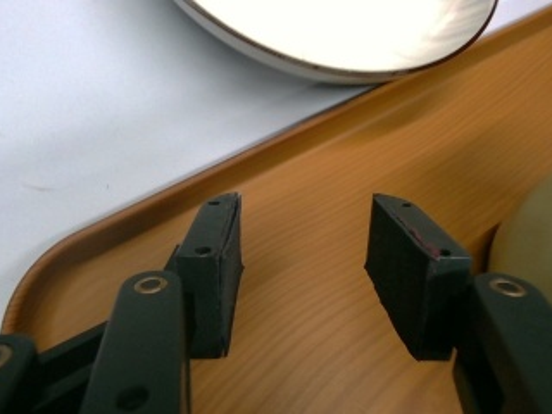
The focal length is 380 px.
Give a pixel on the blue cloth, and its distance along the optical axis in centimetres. I can't tell, because I don't see any blue cloth.
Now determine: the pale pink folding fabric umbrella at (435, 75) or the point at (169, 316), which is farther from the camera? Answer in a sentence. I don't see the pale pink folding fabric umbrella anywhere in the frame.
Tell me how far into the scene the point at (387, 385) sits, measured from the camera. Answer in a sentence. I'd say 14.1 cm.
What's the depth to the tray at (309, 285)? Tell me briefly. About 14.4 cm.
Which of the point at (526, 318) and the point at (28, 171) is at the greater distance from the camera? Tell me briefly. The point at (28, 171), by depth.
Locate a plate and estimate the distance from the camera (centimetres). (335, 33), 17.6 cm
